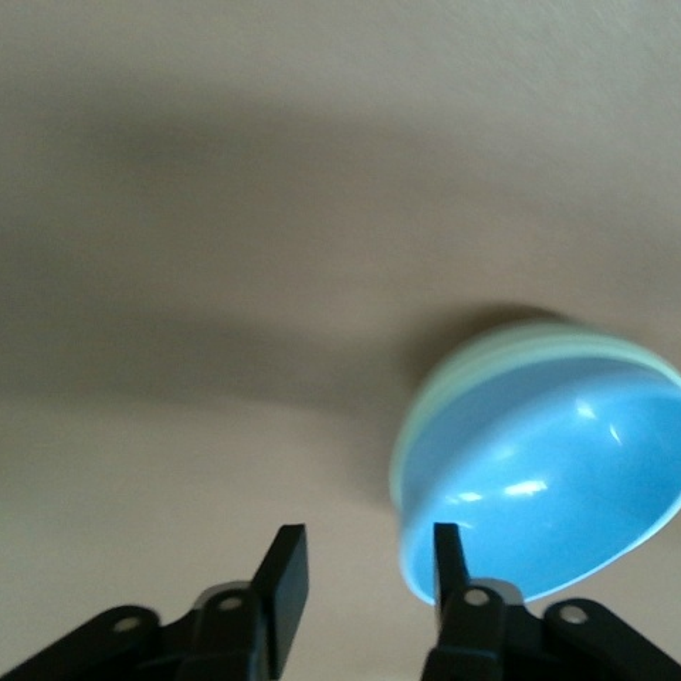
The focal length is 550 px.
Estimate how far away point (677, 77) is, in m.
0.213
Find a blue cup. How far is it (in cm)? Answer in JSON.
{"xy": [556, 440], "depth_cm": 26.8}
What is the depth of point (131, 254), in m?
0.235
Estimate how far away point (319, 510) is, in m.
0.315
